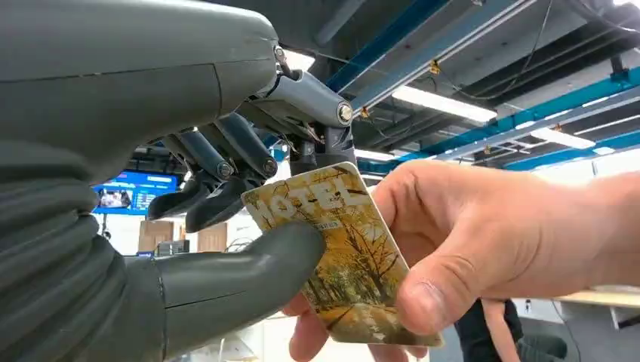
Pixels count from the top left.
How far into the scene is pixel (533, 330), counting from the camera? around 2.09 m
